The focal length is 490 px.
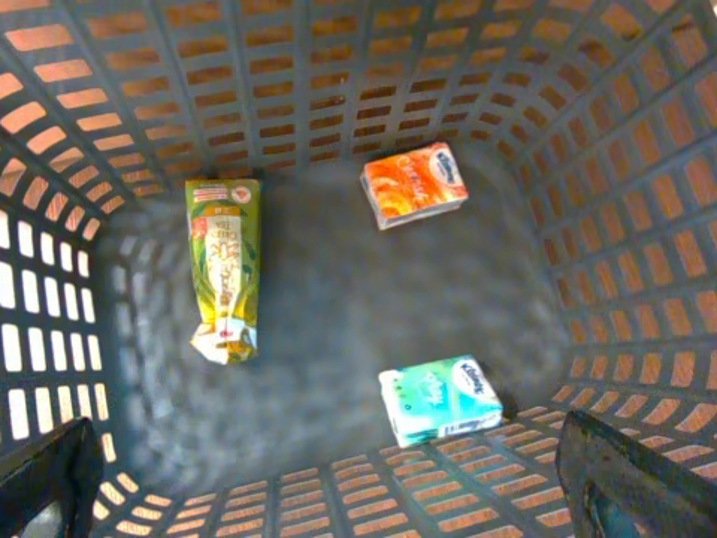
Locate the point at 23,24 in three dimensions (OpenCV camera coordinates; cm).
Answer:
(-15.1, -11.0, 20.9)

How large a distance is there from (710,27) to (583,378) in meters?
0.235

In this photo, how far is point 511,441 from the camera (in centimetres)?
31.1

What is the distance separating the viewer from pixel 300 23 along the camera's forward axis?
0.828 feet

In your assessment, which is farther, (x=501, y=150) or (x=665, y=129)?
(x=501, y=150)

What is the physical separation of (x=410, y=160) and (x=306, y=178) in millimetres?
86

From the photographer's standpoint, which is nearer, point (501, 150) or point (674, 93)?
point (674, 93)

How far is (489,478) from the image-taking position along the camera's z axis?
0.259 metres

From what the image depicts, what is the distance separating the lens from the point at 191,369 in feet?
1.196

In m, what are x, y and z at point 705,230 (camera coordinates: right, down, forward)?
(0.187, -0.021, 0.269)

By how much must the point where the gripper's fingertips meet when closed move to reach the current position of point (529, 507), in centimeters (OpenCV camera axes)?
(8.3, 7.4, 12.6)

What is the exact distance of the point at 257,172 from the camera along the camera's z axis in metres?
0.387

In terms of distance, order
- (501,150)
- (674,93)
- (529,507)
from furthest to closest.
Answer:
1. (501,150)
2. (674,93)
3. (529,507)

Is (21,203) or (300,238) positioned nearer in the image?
(21,203)

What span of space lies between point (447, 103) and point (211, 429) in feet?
0.985

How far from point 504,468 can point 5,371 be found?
271mm

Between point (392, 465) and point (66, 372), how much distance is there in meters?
0.217

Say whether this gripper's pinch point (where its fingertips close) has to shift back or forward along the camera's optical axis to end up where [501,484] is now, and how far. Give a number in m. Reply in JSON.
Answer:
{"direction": "forward", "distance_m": 0.155}

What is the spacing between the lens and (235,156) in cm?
35.8

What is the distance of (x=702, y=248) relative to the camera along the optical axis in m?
0.273

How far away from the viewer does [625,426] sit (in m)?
0.286

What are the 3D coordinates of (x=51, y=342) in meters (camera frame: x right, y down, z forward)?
(-0.189, 0.045, 0.287)

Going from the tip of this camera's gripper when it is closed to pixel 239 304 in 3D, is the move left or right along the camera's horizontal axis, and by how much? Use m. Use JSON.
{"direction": "left", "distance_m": 0.077}

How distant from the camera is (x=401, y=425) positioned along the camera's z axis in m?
0.333

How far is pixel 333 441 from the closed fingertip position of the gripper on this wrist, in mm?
283

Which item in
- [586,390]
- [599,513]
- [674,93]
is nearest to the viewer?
[599,513]

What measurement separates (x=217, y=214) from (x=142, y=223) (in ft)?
0.268
